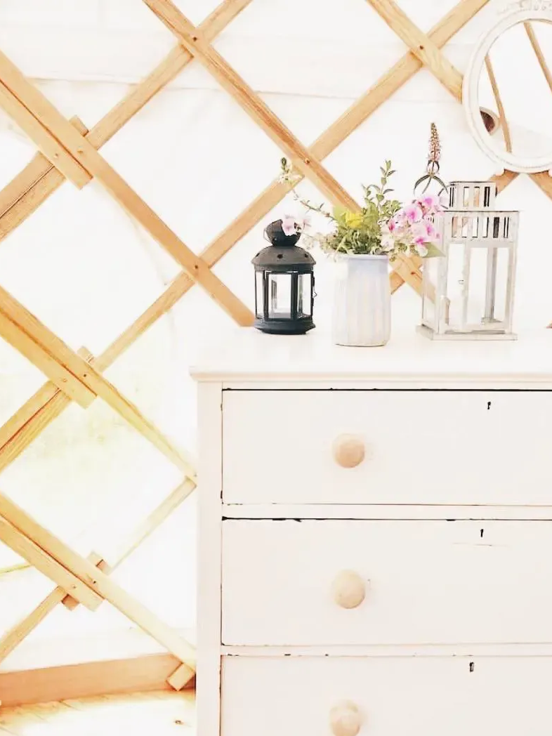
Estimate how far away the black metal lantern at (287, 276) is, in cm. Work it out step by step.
Endpoints: (280, 218), (280, 334)
True span ≈ 21.1 cm
Span in pixels = 334 - 218 = 116 px
Focal length ≈ 920 px
Distance = focal length × true span / span in pixels = 920 × 21.1 / 116 = 167.3 cm
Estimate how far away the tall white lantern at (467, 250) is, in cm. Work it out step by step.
Endpoints: (474, 180), (465, 337)
True span ≈ 28.2 cm
Span in pixels = √((474 - 465)² + (337 - 180)²) = 157 px
Distance = focal length × true span / span in pixels = 920 × 28.2 / 157 = 165.2 cm
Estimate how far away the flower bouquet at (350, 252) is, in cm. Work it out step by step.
Endpoints: (384, 162), (383, 346)
True span ≈ 31.0 cm
Span in pixels = √((384 - 383)² + (346 - 162)²) = 184 px
Distance = focal length × true span / span in pixels = 920 × 31.0 / 184 = 155.0 cm
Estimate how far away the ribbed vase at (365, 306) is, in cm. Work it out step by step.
Endpoints: (362, 254), (361, 347)
True span ≈ 15.7 cm
Span in pixels = √((362 - 361)² + (347 - 254)²) = 93 px
Distance = focal length × true span / span in pixels = 920 × 15.7 / 93 = 155.3 cm
